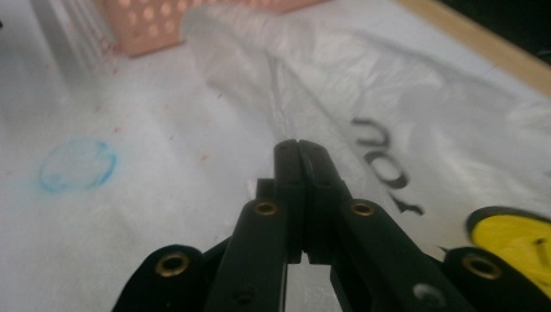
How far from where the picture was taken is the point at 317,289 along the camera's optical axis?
6.35 inches

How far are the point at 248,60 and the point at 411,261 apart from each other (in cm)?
22.3

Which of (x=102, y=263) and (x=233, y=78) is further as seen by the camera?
(x=233, y=78)

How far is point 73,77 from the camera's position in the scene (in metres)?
0.239

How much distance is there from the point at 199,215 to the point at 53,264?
8.3 cm

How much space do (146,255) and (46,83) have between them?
17.9 centimetres

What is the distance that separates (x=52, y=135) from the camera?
0.675 ft

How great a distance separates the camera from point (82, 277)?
0.510 feet

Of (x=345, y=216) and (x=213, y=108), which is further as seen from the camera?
(x=213, y=108)

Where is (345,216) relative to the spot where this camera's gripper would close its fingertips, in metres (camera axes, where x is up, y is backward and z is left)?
(-0.007, 0.042, -0.009)

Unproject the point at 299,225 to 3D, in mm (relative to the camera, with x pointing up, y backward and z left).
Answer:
(-20, -83, -7)

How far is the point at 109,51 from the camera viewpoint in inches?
10.27

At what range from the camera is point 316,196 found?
80 mm

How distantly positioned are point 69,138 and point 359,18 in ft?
1.042

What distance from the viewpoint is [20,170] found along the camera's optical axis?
0.188m

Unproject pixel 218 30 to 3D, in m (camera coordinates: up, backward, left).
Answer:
(0.116, -0.258, 0.051)

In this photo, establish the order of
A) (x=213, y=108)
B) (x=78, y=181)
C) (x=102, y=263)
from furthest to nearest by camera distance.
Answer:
(x=213, y=108) > (x=78, y=181) > (x=102, y=263)

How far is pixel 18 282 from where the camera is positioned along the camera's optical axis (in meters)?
0.152

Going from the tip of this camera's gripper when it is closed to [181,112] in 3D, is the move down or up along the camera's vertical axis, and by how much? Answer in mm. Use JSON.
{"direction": "up", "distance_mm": 44}

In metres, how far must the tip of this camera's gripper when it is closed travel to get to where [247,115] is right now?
0.130

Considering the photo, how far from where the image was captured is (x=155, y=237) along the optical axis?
171 mm

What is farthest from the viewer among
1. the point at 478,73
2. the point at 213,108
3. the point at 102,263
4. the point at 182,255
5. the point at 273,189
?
the point at 478,73

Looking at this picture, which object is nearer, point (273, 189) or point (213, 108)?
point (273, 189)

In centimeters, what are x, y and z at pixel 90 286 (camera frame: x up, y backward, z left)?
(-7.1, -15.3, 10.1)

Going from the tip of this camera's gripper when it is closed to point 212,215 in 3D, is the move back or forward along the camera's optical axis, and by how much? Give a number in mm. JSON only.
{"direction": "forward", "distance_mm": 70}

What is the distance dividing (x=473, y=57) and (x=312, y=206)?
32.9 centimetres

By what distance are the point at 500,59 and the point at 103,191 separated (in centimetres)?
44.2
